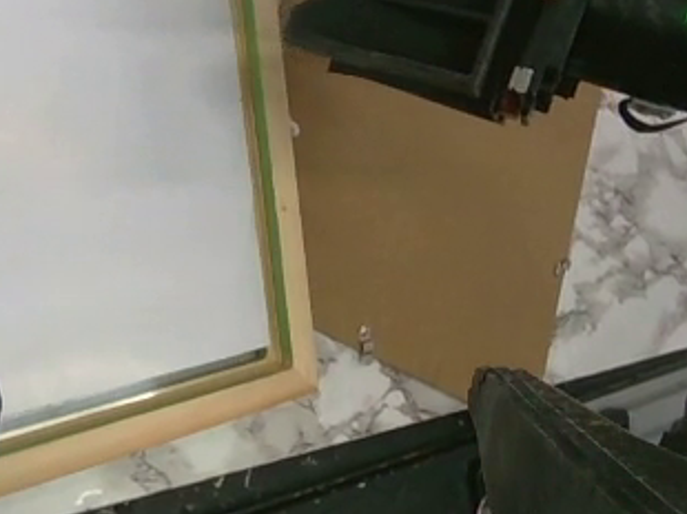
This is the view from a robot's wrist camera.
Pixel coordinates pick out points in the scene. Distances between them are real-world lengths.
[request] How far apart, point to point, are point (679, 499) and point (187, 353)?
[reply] ~33.0cm.
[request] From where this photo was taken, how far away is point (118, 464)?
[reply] ~37.3cm.
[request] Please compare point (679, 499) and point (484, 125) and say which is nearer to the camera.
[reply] Point (679, 499).
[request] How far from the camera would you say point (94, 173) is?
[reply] ~36.6cm.
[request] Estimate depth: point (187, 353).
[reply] ~40.0cm.
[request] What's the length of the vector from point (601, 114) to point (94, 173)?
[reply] ~44.5cm.
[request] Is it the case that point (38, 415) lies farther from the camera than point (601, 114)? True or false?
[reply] False.
